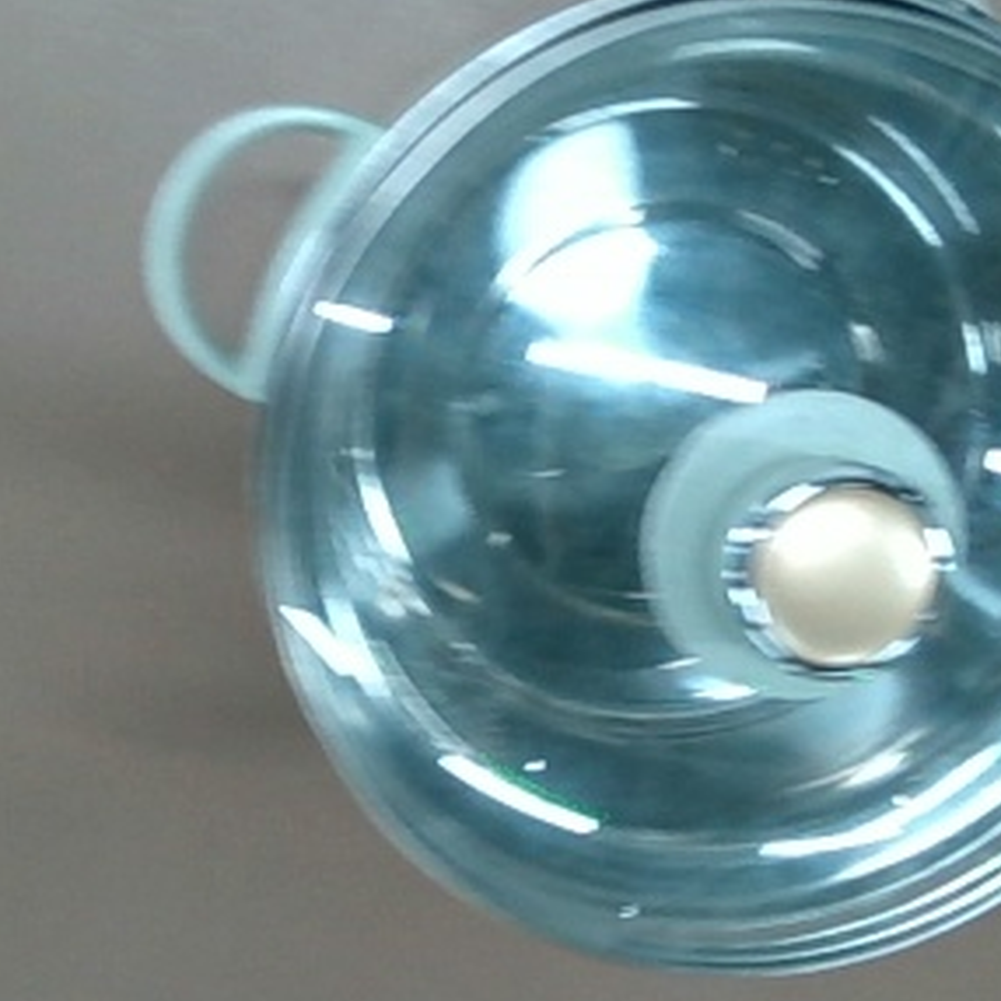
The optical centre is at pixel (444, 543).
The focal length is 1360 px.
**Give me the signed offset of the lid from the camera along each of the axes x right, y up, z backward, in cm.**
(7.0, 2.7, -29.7)

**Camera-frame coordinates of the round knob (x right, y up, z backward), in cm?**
(8.0, -0.6, -27.3)

